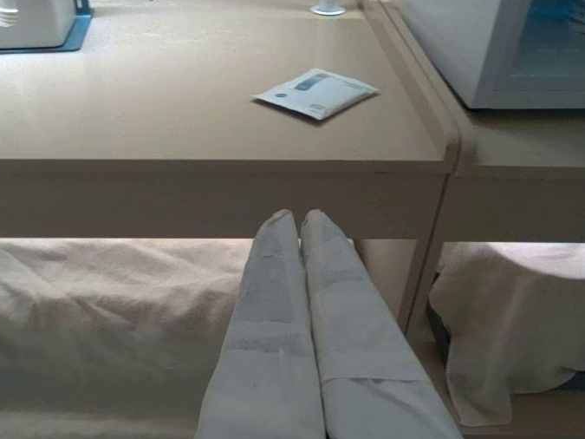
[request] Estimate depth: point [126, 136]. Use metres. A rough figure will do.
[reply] 0.59m.
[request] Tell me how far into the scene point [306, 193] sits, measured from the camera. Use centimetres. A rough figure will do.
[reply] 59cm.
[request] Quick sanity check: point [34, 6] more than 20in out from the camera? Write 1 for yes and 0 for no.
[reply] 1
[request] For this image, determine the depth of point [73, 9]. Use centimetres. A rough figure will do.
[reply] 86cm.
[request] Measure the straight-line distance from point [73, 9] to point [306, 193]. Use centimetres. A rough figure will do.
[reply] 53cm.
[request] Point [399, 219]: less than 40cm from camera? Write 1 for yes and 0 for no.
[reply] 0
